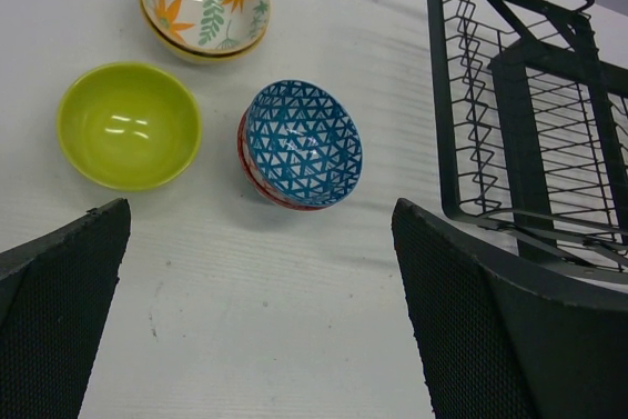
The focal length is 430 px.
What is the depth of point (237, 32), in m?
0.442
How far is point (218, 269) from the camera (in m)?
0.382
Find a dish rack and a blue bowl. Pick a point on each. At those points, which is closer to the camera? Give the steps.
Dish rack: at (535, 62), depth ~ 58.2 cm
Blue bowl: at (303, 141), depth ~ 42.8 cm
Comparison: 42.8 < 58.2
Closer to the camera: blue bowl
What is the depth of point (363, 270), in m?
0.427
